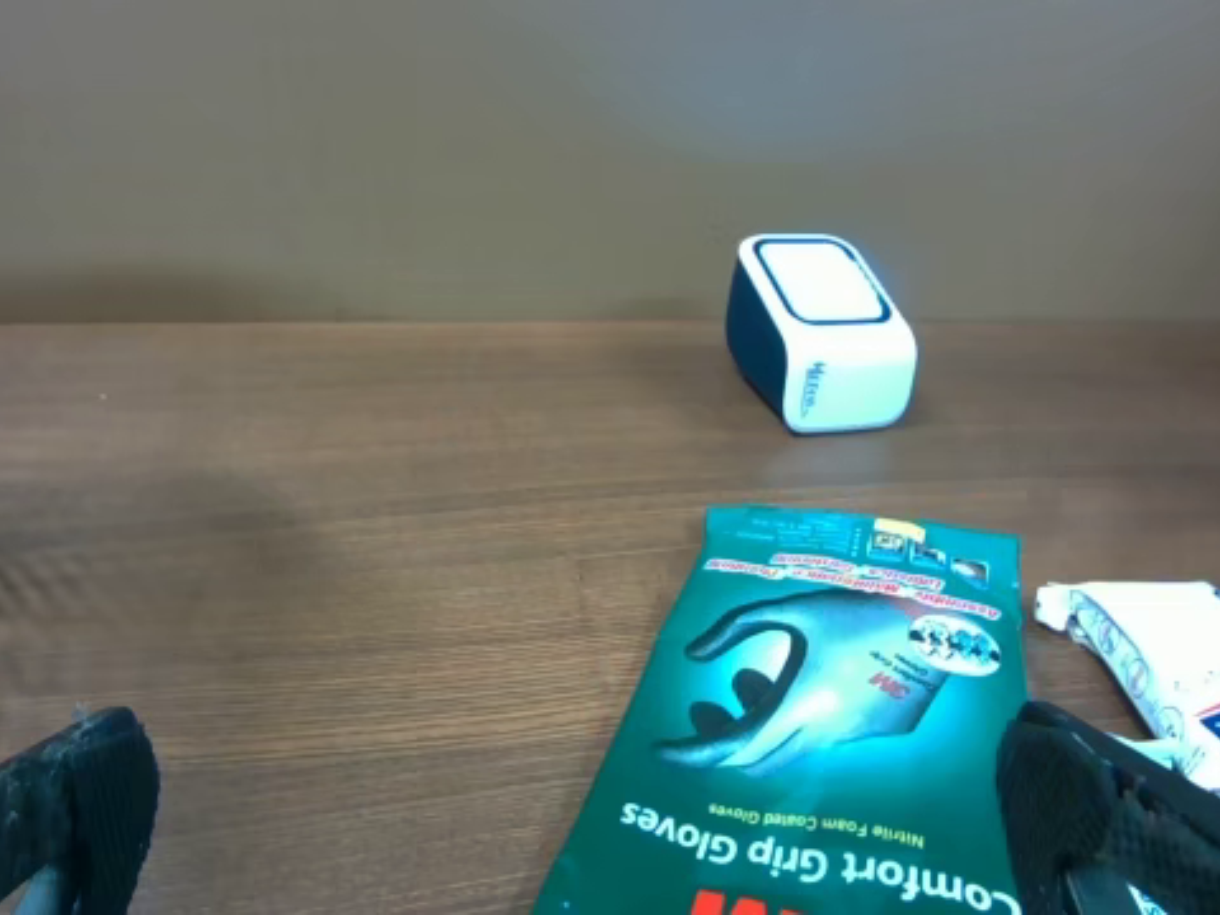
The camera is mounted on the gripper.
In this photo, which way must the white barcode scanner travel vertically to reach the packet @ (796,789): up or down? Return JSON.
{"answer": "down"}
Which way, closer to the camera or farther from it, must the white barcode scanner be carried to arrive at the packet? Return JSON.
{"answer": "closer"}
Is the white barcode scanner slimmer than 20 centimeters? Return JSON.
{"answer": true}
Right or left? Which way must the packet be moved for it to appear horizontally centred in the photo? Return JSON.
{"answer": "left"}
